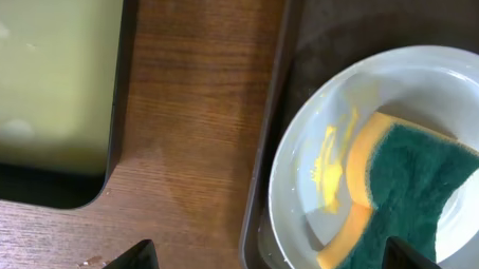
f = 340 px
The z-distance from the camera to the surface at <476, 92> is 212 mm.
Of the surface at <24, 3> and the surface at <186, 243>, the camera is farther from the surface at <186, 243>.
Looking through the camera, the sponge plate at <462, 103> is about 217 mm away.
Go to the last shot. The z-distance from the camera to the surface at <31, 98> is 230 mm.
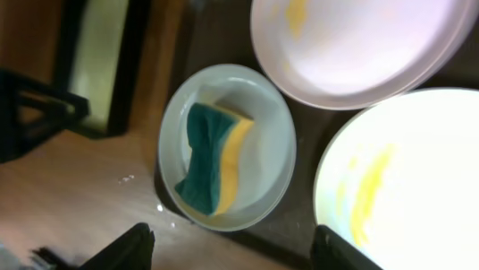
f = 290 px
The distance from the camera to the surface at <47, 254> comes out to 573 mm.
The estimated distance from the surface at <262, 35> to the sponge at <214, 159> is 145 mm.
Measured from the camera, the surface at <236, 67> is 342 mm away.
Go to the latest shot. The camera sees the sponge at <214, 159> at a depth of 323 mm.
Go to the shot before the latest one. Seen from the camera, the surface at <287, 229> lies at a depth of 231 mm.
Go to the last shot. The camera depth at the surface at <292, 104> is 318 mm.
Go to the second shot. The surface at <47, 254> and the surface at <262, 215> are 515 mm apart.
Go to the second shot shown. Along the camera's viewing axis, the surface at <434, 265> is 243 mm out.
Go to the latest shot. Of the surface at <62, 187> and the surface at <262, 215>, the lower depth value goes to the surface at <262, 215>.
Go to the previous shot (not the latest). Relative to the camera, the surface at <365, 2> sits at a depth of 208 mm.
